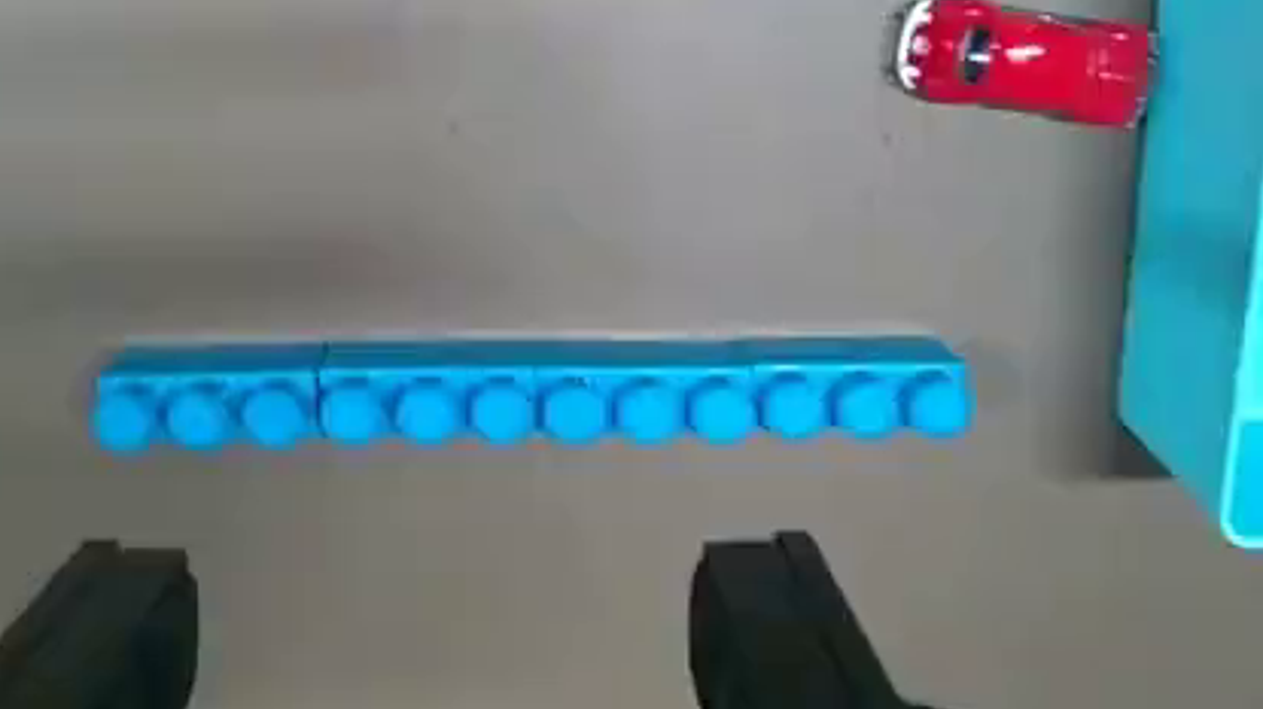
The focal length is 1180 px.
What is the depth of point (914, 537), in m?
0.569
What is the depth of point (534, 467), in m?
0.555
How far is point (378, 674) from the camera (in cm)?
57.5
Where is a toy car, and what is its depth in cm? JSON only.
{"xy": [963, 53], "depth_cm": 49.7}
